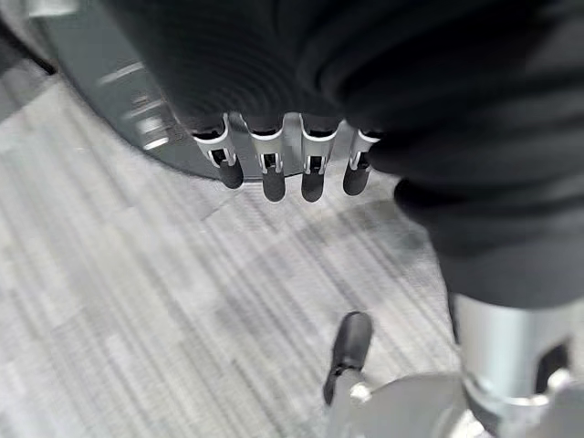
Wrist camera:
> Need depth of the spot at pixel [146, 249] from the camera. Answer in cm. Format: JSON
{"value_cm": 58.0}
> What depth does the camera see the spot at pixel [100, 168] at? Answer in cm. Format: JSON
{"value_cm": 61.2}
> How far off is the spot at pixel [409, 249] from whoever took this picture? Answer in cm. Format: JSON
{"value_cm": 56.4}
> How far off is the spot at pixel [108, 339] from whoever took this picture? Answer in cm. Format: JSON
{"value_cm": 55.4}
